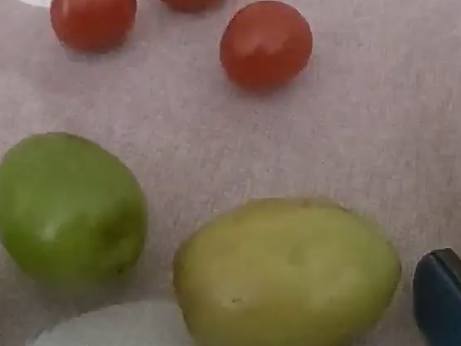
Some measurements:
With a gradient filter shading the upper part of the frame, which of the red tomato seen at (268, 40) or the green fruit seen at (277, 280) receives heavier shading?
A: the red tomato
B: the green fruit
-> A
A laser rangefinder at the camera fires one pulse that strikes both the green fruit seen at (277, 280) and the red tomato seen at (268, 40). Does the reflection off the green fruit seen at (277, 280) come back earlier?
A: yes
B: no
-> A
